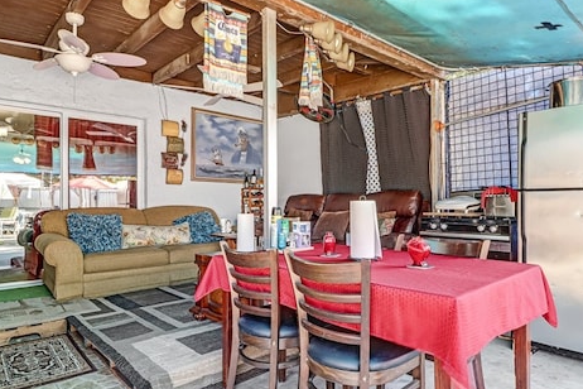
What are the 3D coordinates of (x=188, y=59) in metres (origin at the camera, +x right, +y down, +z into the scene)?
(-1.27, -1.65, 4.86)

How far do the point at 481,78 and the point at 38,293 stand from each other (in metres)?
5.24

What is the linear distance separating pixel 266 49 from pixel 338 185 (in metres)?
2.83

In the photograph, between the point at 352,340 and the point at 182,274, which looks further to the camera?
the point at 182,274

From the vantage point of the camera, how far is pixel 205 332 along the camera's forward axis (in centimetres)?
291

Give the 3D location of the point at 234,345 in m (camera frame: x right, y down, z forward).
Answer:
(-0.32, 0.84, 2.10)

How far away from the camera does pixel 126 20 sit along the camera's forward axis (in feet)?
13.1

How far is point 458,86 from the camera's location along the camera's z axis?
13.9ft

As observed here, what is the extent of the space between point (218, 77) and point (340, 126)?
2930mm

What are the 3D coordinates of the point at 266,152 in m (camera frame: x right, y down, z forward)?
(-0.19, -0.31, 2.94)

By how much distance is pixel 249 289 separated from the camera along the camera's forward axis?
203 centimetres

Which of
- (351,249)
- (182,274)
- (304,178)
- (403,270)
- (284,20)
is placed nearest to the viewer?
(403,270)

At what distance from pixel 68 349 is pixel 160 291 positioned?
136 centimetres

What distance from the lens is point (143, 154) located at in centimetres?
577

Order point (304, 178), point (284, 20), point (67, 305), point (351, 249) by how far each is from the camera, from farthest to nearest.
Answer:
1. point (304, 178)
2. point (67, 305)
3. point (284, 20)
4. point (351, 249)

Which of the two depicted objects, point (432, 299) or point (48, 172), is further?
point (48, 172)

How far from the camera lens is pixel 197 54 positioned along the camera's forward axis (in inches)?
184

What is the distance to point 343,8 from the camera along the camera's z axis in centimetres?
276

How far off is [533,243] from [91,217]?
14.8ft

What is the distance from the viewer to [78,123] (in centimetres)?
524

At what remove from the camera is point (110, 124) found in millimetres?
5523

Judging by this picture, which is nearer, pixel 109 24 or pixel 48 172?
pixel 109 24

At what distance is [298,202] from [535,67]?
333 cm
